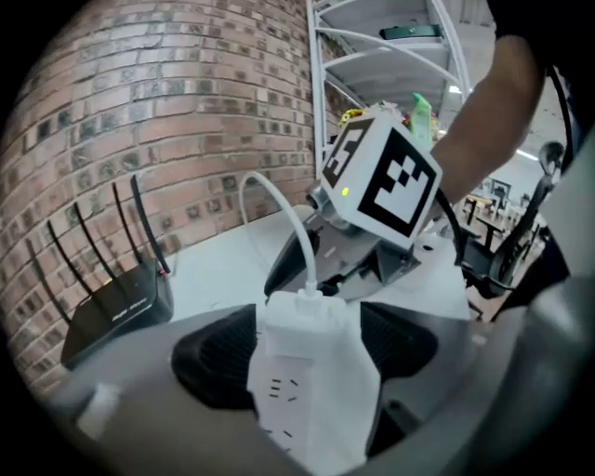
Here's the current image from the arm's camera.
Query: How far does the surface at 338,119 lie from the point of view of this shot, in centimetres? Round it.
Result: Approx. 67 cm
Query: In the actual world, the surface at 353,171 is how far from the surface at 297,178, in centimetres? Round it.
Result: Approx. 56 cm
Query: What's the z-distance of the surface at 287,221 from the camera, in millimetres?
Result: Approx. 462 mm
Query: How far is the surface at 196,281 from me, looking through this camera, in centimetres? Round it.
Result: Approx. 23 cm
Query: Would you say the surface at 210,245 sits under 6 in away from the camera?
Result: Nope
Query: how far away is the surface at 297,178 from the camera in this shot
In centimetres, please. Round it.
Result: Approx. 59 cm
